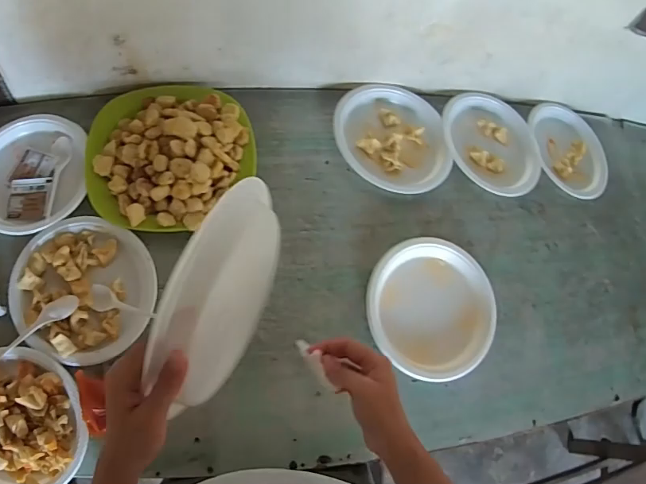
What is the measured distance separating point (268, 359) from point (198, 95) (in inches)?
16.41

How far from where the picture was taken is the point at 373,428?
1.344ft

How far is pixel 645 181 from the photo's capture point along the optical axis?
3.037 ft

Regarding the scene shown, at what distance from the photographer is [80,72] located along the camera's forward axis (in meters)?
0.654

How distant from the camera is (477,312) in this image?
2.320 feet

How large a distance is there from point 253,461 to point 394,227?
0.398 metres

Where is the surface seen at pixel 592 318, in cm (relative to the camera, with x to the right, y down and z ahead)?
(49.2, 12.6, 77.5)

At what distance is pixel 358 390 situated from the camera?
1.369ft

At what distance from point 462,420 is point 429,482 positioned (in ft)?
1.001

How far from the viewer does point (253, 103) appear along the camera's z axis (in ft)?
2.555

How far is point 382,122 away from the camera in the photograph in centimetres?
79.7

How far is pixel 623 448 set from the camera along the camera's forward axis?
1.359 meters

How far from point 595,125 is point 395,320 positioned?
0.673m

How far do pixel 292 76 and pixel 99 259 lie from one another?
0.417 metres

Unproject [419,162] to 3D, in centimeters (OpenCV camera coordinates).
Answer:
(16.1, -12.8, 78.8)

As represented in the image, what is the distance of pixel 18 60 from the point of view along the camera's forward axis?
595mm

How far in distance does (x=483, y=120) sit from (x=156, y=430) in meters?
0.778

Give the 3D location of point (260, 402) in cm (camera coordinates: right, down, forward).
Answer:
(-7.7, 20.8, 61.0)
